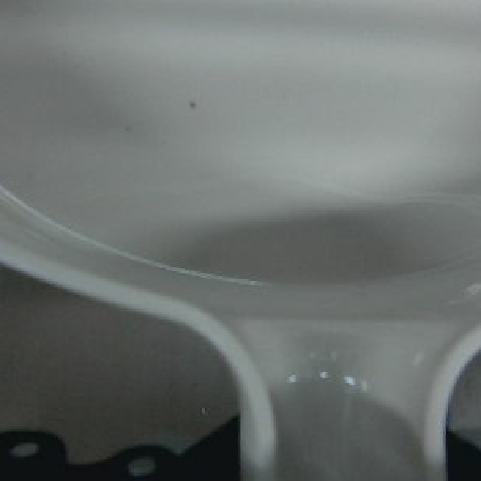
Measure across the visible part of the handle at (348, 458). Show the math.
True size ~ 2.9 cm
Opposite edges: (243, 458), (443, 458)
Apparent size = 443 - 243 = 200 px
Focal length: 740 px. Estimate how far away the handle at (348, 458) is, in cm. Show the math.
Depth = focal length * true size / apparent size = 740 * 2.9 / 200 = 10.7 cm
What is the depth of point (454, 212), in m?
0.200
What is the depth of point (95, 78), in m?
0.196
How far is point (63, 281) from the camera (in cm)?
12.9
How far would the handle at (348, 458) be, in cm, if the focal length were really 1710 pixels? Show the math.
Depth = focal length * true size / apparent size = 1710 * 2.9 / 200 = 24.8 cm
